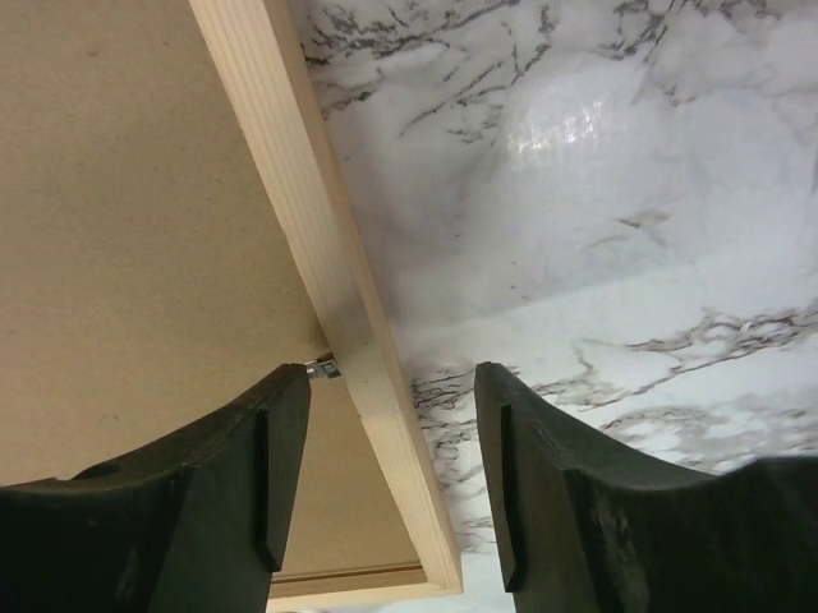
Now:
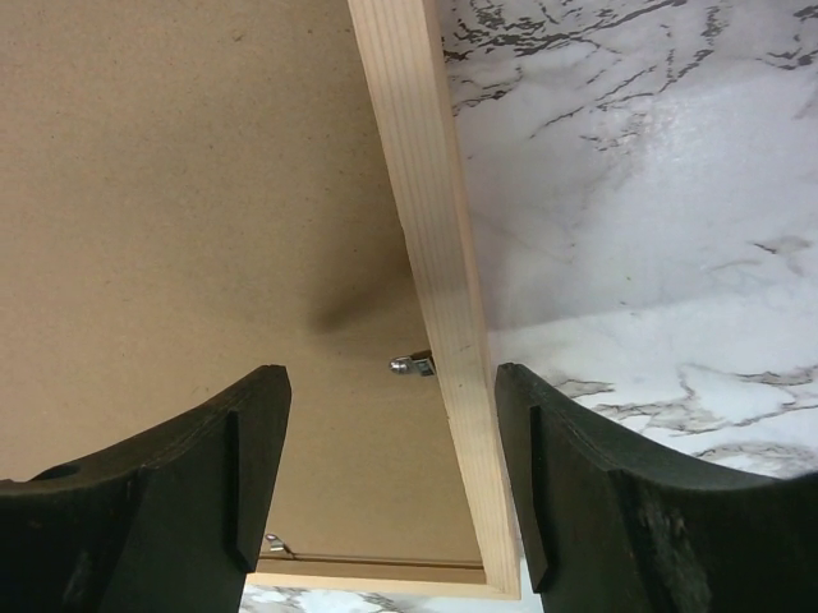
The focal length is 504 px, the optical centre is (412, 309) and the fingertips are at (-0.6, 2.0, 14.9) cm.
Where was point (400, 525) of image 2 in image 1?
[332, 536]
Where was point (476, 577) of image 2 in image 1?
[417, 577]
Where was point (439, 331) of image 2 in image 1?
[335, 330]
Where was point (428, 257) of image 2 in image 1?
[314, 260]
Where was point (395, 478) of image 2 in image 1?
[322, 486]
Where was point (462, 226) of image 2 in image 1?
[346, 227]
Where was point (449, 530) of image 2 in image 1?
[383, 533]
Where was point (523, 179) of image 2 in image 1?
[400, 176]
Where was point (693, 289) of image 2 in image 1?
[573, 267]
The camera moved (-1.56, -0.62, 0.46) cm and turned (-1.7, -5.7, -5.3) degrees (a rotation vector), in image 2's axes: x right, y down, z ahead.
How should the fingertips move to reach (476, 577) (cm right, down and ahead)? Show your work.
In image 1: (417, 577)
Lens distortion: small
Corrected for the turn = (417, 577) rotated by (1.7, 5.7, 5.3) degrees = (443, 561)
Disparity in x = 443 - 476 = -33 px
Pixels from centre = 443 - 412 = 31 px
Depth = (focal length * move right - pixels from centre * move ahead) / disparity = (504 * (-1.56) - 31 * 0.46) / (-33) = (-786.24 - 14.26) / (-33) = -800.5 / (-33) = 24.3 cm
Right of the camera: about 3.1 cm
Down from the camera: about 13.2 cm
From the fingertips = (right, down, depth) - fingertips = (3.1, 13.2, 24.3) - (-0.6, 2.0, 14.9) = (3.7, 11.2, 9.4) cm
Would closing now pinch that exact spot? no
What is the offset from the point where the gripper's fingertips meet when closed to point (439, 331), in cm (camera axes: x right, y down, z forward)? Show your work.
In image 1: (335, 330)
Lens distortion: small
Corrected for the turn = (335, 330) rotated by (1.7, 5.7, 5.3) degrees = (385, 310)
Disparity in x = 385 - 439 = -54 px
Pixels from centre = 385 - 412 = -27 px
Depth = (focal length * move right - pixels from centre * move ahead) / disparity = (504 * (-1.56) - (-27) * 0.46) / (-54) = (-786.24 - (-12.42)) / (-54) = -773.82 / (-54) = 14.3 cm
Right of the camera = (x - centre x) * depth / focal length = (439 - 412) * 14.3 / 504 = 0.8 cm
Down from the camera = (y - centre y) * depth / focal length = (331 - 309) * 14.3 / 504 = 0.6 cm
From the fingertips = (right, down, depth) - fingertips = (0.8, 0.6, 14.3) - (-0.6, 2.0, 14.9) = (1.4, -1.4, -0.6) cm
Would closing now pinch that exact spot? maybe
